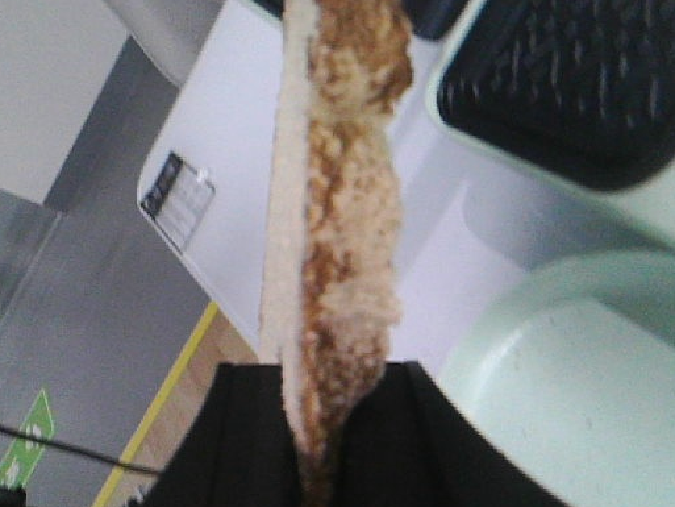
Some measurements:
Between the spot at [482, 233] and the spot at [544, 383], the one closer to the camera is the spot at [544, 383].
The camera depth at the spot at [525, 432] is 288 millimetres.
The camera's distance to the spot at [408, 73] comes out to 80 millimetres.
